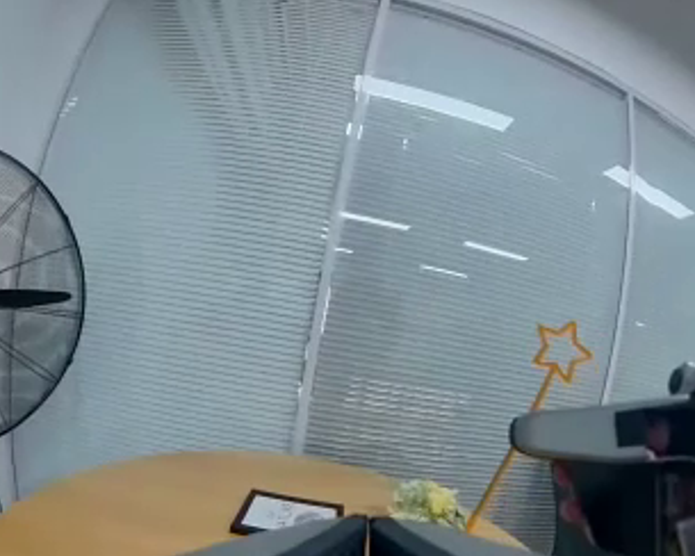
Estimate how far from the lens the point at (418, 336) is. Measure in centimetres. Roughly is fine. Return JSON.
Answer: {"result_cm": 103}
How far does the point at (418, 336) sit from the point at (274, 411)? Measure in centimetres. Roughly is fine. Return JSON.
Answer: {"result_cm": 50}
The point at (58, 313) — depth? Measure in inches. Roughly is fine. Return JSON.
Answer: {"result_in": 31}
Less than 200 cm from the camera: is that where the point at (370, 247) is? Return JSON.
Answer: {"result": true}
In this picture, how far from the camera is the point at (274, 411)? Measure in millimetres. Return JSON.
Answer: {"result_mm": 976}
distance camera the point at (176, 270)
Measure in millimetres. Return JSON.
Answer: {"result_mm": 1014}
